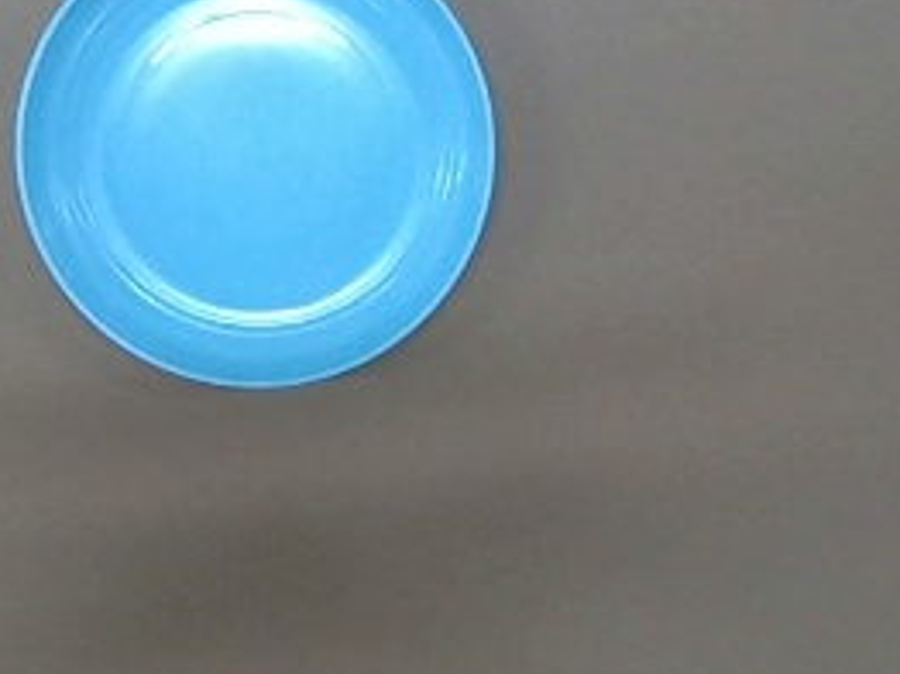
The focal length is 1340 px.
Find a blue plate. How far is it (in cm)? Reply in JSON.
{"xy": [252, 132], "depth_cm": 56.9}
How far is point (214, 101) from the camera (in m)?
0.566
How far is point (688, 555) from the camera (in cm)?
60.1
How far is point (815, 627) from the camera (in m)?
0.606
